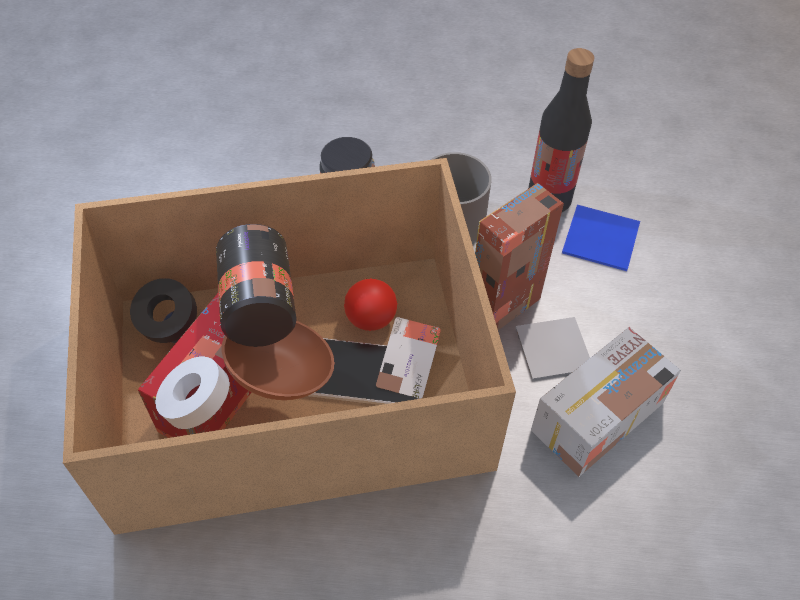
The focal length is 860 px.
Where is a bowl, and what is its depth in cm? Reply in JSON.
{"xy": [282, 365], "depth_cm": 89.5}
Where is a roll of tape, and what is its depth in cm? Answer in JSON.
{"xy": [184, 384], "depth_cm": 84.5}
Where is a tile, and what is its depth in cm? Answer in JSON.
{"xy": [601, 237], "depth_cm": 110.4}
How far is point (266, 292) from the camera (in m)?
0.827
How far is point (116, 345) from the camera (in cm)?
97.1
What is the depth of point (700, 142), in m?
1.213
